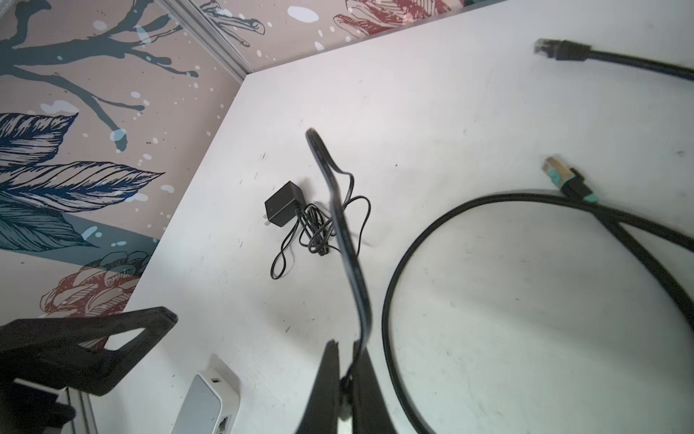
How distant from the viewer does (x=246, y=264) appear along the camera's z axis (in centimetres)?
35.2

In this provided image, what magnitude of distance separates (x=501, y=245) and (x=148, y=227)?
69.5cm

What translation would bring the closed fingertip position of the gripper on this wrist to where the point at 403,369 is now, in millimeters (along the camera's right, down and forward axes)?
(49, 70, 106)

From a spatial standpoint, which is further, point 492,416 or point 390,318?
point 390,318

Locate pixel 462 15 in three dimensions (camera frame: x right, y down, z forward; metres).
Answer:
(0.150, -0.238, 0.312)

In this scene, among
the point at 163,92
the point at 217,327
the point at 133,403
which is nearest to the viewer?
the point at 217,327

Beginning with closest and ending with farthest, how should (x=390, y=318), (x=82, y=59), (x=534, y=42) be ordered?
(x=390, y=318) < (x=534, y=42) < (x=82, y=59)

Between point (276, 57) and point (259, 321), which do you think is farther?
point (276, 57)

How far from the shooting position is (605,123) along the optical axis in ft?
0.63

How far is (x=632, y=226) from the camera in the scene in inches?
6.38

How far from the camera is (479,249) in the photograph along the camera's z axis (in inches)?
8.07

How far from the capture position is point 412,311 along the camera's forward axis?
214mm

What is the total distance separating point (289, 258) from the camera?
0.31 meters

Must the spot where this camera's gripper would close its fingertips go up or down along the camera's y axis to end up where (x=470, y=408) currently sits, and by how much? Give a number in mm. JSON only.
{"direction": "down", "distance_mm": 78}

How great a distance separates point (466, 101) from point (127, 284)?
742 millimetres

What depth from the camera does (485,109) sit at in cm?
24.8

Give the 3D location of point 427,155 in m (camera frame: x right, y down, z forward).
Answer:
(0.088, -0.058, 0.264)

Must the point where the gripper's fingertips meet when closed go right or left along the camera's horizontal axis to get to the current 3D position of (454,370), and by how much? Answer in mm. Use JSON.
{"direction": "right", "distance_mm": 83}

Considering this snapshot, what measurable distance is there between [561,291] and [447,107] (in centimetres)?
19.6

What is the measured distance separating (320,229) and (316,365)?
0.435 ft

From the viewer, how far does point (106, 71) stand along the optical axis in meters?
0.48

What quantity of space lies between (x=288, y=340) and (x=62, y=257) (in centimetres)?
52.8

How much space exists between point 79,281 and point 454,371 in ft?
2.29

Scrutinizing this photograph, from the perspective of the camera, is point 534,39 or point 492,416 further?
point 534,39

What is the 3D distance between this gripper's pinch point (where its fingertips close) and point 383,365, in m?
0.14

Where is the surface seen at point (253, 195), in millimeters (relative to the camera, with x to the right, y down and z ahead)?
(-154, -29, 408)

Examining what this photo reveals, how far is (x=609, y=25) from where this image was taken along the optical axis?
0.22 metres
